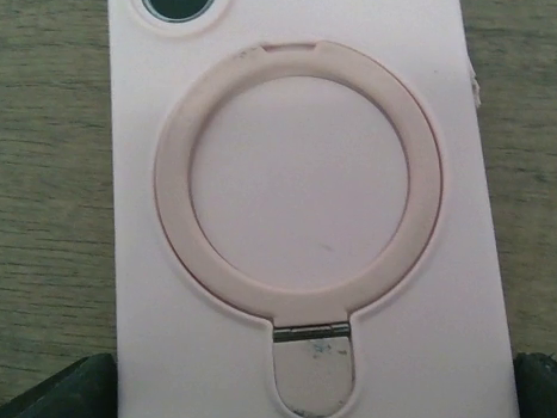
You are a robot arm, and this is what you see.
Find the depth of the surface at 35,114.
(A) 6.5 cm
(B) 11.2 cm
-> B
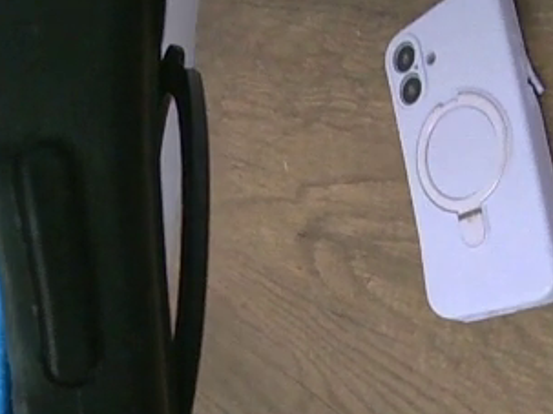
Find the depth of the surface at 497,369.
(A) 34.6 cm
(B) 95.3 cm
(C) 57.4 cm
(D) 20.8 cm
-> A
